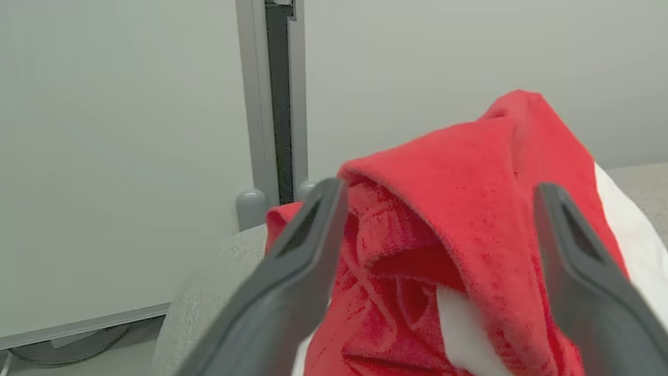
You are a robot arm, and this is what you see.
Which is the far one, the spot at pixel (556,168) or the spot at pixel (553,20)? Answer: the spot at pixel (553,20)
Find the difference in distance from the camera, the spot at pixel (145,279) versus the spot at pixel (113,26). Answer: 6.1 inches
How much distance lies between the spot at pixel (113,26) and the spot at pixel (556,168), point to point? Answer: 20.9 inches
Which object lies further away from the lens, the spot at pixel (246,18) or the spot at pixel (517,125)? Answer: the spot at pixel (246,18)
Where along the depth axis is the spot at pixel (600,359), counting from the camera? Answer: 2.5 inches
